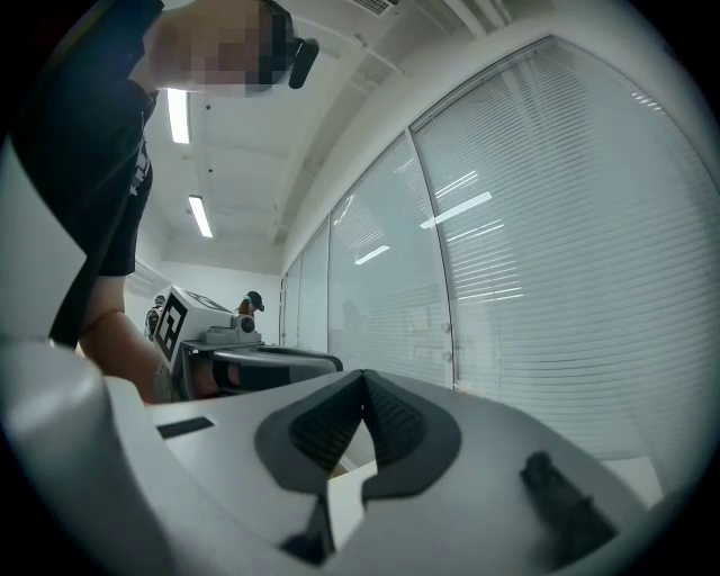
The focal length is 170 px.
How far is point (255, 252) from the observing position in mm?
3898

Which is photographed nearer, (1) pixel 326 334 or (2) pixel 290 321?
(1) pixel 326 334

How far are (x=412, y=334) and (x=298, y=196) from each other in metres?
3.163

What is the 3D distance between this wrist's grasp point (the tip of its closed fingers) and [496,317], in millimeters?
578

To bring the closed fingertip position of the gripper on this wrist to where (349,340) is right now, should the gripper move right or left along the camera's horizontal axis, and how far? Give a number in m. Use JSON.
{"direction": "left", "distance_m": 0.074}

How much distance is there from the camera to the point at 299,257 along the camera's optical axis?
103.83 inches

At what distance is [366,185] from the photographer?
3.963 feet

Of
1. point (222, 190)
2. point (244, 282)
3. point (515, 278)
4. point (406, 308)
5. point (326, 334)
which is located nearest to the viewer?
point (515, 278)

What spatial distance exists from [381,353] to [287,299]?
2.811 metres

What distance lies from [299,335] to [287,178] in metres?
2.402

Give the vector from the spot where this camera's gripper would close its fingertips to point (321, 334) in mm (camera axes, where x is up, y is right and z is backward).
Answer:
(-414, -380, -1501)

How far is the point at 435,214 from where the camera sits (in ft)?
2.262

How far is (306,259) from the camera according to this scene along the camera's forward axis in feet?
7.533

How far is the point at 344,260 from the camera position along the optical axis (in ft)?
4.453

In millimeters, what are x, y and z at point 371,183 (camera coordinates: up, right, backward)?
(766, 82, -1148)

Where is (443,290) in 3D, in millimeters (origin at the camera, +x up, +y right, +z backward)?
(-15, 322, -621)

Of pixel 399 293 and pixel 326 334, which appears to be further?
pixel 326 334

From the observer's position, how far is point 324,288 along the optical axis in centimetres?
164.0

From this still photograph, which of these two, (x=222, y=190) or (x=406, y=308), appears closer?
(x=406, y=308)

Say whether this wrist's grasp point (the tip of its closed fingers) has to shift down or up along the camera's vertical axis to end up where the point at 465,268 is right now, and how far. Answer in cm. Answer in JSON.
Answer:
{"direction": "up", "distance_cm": 12.3}

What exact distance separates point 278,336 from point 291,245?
2.184 metres

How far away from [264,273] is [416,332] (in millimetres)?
4198

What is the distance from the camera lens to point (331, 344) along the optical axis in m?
1.398

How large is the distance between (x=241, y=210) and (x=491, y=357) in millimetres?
4132

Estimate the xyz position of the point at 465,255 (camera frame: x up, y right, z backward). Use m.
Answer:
(0.117, 0.393, -0.576)

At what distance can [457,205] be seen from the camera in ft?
1.998

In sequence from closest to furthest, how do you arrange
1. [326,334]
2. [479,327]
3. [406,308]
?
[479,327] → [406,308] → [326,334]
